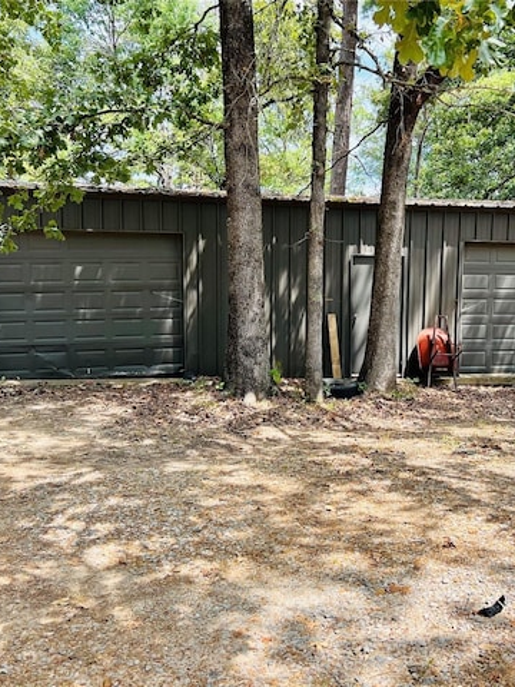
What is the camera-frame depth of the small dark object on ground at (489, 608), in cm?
246.7
